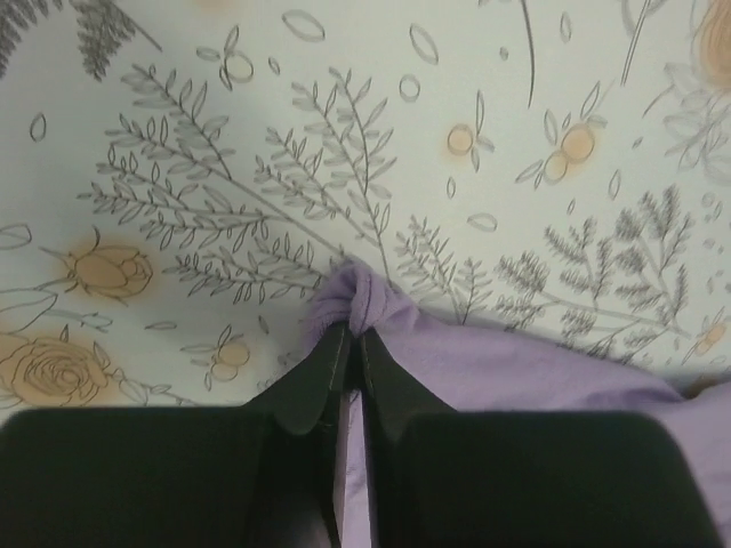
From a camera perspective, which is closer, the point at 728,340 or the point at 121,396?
the point at 121,396

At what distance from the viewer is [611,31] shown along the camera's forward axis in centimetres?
13.0

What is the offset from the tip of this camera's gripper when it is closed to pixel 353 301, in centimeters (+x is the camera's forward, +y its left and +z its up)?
(-0.8, 0.0, 1.1)

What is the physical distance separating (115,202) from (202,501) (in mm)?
107

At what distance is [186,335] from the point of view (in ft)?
0.454

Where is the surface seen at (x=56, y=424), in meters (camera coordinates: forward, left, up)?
(0.033, 0.023, -0.011)

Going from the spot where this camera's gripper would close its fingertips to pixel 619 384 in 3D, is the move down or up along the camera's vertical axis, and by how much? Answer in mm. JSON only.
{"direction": "down", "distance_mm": 29}

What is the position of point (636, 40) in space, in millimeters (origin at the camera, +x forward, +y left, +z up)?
(133, -84, 71)

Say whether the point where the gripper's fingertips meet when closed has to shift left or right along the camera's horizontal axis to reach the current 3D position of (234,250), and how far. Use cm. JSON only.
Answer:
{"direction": "left", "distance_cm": 3.4}

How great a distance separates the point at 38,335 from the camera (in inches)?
4.97

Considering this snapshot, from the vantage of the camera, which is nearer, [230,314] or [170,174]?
[170,174]

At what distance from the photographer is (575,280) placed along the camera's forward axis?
17.0 cm

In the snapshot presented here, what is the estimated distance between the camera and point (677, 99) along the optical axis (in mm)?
146

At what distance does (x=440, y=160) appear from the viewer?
134 mm

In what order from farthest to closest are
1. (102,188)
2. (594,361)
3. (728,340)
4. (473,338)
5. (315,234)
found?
(728,340), (594,361), (473,338), (315,234), (102,188)

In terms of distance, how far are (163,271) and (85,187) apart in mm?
29

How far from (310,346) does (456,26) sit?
0.340 feet

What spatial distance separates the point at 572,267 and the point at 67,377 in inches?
6.89

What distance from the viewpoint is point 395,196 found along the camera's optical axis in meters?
0.135

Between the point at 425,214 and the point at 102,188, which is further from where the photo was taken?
the point at 425,214

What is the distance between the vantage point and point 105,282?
12.5 centimetres

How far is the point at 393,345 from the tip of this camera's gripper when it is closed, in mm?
15

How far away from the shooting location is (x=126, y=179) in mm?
114

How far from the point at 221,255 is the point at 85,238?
0.035m

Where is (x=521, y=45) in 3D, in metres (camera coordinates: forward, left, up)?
(0.125, -0.046, 0.065)

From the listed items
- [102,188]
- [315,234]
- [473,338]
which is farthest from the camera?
[473,338]

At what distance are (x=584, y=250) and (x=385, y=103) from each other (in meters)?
0.095
